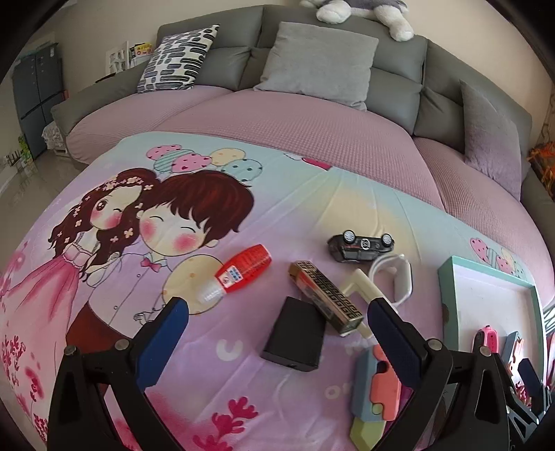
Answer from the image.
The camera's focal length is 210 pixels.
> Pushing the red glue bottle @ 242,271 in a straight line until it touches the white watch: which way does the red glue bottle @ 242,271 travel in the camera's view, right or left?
right
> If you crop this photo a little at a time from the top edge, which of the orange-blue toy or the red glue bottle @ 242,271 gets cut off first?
the red glue bottle
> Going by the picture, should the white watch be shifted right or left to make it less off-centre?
left
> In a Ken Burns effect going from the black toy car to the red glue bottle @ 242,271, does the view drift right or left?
left
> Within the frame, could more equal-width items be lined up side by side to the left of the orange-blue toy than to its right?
yes
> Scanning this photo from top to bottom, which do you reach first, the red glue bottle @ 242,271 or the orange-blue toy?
the red glue bottle
